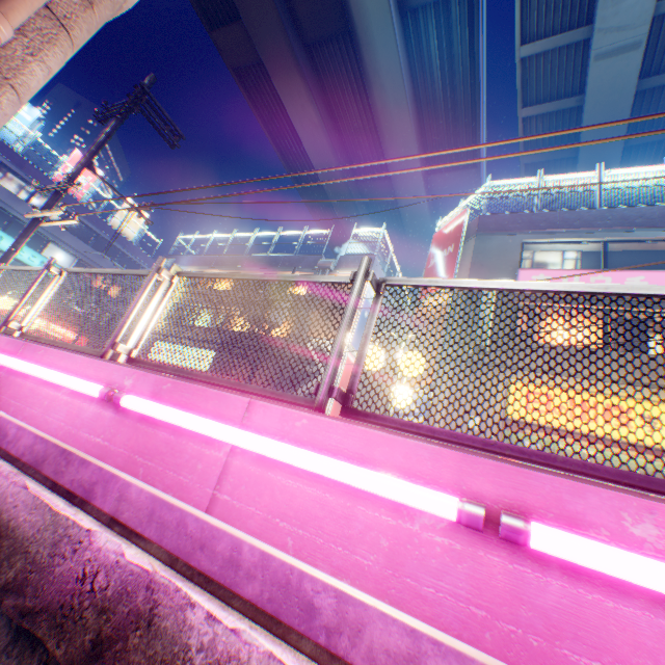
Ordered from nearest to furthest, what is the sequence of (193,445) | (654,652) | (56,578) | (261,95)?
(654,652)
(56,578)
(193,445)
(261,95)

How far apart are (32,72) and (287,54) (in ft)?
82.6

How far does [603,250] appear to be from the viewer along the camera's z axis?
1236 cm

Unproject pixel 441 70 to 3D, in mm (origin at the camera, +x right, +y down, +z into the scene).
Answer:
(7123, -17211, 21812)

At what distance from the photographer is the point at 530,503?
1.32m

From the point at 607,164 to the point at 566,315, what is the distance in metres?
16.1

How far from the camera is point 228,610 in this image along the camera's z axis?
1.09 m

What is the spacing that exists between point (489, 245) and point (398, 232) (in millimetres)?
23295

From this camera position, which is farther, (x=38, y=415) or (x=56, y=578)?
(x=38, y=415)

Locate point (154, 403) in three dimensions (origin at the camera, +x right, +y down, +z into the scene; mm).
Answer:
(-1103, 441, 2059)

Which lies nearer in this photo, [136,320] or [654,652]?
[654,652]

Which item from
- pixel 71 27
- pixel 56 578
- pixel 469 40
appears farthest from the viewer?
pixel 469 40

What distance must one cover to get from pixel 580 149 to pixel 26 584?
93.8 ft

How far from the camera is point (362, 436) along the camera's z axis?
66.4 inches

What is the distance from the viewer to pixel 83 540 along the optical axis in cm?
139

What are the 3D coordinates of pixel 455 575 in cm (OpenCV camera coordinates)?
(48, 95, 130)

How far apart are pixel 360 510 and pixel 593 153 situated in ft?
91.6

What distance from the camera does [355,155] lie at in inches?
1150

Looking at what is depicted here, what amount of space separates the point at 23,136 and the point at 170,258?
16.9 metres

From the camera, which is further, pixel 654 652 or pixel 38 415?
pixel 38 415

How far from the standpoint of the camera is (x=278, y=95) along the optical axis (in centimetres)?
2480

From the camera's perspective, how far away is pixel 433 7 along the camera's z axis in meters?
19.2

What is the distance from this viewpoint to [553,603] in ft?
3.83
